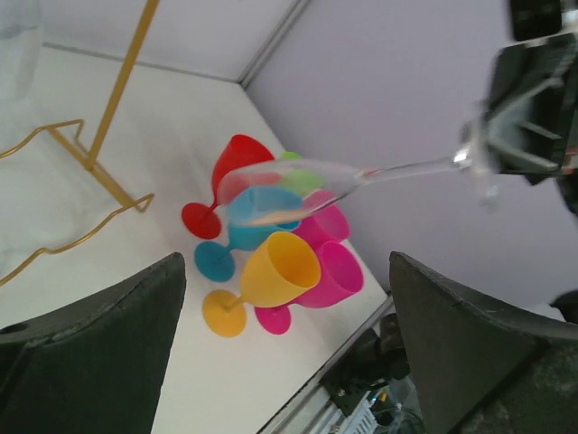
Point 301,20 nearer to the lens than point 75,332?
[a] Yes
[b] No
b
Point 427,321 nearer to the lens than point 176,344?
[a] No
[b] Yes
b
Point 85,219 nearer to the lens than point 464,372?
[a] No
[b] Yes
a
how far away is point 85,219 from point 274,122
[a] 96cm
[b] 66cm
b
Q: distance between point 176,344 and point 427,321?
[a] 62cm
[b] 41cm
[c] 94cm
b
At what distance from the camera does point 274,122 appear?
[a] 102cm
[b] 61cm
a
